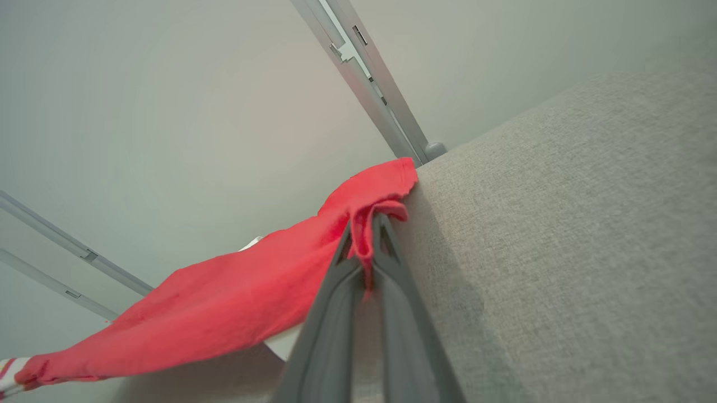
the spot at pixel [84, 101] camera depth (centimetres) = 56.7
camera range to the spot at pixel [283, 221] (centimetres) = 72.5
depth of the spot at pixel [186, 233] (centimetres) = 77.6
